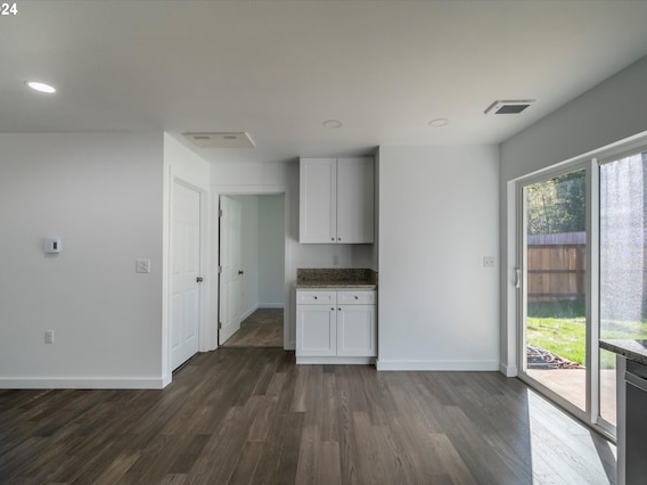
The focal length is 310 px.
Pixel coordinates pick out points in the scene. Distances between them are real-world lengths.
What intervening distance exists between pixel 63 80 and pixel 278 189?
234 centimetres

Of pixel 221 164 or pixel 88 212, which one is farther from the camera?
pixel 221 164

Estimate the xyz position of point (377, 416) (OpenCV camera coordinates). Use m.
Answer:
(0.43, 1.36, 2.43)

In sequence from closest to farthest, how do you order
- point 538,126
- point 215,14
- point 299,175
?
point 215,14
point 538,126
point 299,175

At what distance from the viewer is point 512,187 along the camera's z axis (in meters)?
3.20

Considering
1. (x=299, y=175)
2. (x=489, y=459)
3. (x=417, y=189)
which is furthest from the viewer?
(x=299, y=175)

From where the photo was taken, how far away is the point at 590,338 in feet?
7.53

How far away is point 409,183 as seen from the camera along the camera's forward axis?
3.37m

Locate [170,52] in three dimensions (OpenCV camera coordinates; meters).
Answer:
(-0.85, -1.05, 1.75)

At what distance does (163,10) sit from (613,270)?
3.12 metres

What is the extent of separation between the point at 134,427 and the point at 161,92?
243cm

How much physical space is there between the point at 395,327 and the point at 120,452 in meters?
2.51

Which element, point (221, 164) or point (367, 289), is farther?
point (221, 164)

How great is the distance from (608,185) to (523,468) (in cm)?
199

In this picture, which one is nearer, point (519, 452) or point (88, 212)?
point (519, 452)

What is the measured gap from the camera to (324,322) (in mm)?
3521

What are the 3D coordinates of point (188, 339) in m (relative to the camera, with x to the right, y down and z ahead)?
(-1.60, 1.16, 3.76)

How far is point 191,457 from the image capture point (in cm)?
199

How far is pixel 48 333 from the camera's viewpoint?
300cm

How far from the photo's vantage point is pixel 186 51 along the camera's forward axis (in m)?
1.74

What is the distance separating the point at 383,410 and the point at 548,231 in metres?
2.14

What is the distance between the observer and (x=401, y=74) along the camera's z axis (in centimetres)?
195

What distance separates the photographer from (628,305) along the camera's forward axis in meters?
2.04
